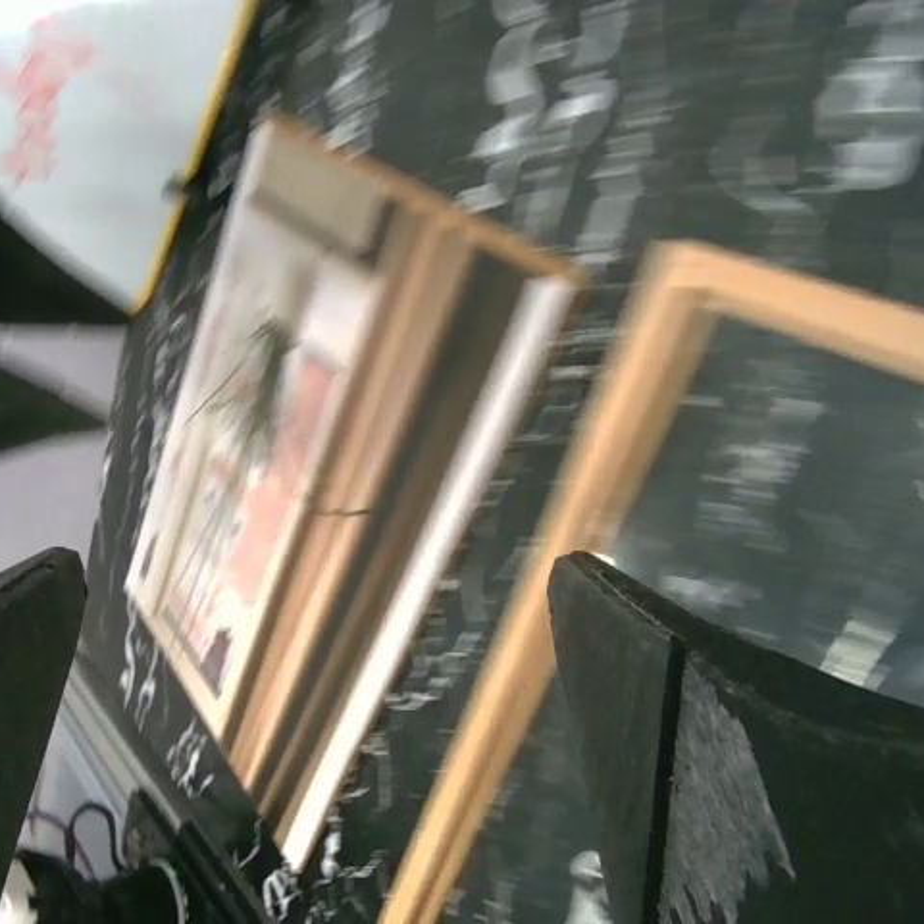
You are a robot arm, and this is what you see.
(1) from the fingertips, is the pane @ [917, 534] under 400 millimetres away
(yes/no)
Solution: yes
